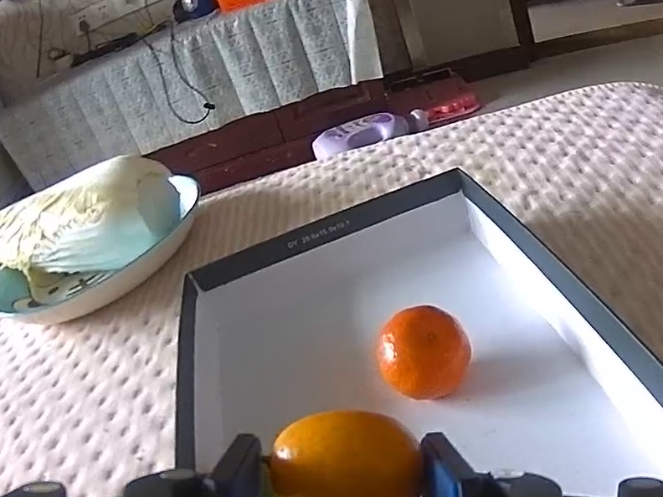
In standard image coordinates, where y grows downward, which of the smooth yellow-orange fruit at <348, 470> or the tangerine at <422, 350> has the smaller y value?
The tangerine.
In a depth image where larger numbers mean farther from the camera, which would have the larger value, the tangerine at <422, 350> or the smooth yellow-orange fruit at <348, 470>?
The tangerine.
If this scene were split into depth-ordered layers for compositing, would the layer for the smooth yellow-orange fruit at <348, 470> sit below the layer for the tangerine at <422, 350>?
No.
